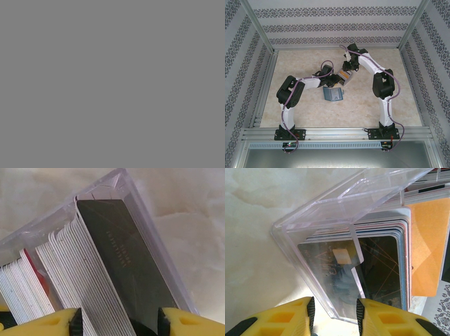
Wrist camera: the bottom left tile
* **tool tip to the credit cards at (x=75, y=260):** 3 cm.
